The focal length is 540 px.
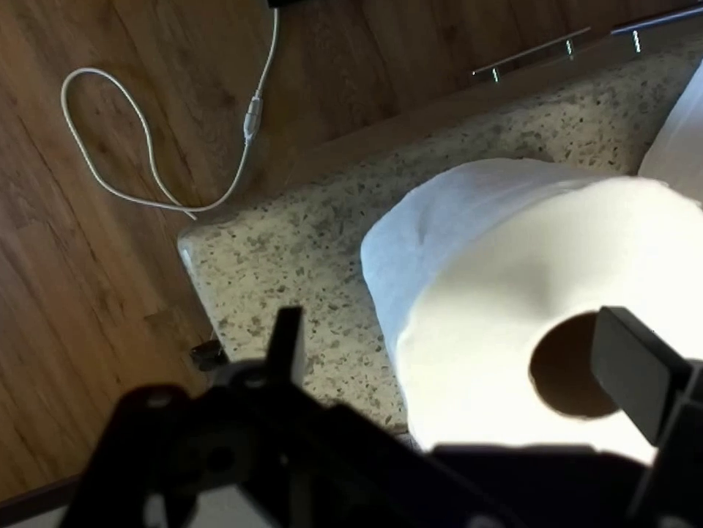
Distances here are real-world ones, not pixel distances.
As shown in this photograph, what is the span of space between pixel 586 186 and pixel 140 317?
1.22m

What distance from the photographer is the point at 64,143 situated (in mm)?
1126

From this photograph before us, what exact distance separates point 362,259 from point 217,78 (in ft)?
3.10

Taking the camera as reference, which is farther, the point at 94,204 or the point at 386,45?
the point at 94,204

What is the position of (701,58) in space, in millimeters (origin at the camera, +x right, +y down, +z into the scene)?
(176, -104, 273)

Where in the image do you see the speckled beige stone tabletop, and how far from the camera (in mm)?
(328,249), 293 mm

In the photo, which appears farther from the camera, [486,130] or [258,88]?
[258,88]

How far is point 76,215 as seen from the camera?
1171 mm

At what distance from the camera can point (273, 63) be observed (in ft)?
3.58

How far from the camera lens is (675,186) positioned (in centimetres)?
26.1

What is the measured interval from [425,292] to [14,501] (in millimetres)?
1545

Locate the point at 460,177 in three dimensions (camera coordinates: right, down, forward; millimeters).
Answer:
(51, -41, 253)

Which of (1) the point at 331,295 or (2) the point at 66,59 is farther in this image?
(2) the point at 66,59

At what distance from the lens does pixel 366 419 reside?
0.310ft

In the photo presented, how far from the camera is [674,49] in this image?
276mm

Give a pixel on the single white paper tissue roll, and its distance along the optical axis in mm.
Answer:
[496,306], 181 mm

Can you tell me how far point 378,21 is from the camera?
1073 millimetres

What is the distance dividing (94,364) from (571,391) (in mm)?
1286

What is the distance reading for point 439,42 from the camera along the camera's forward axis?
3.572 feet
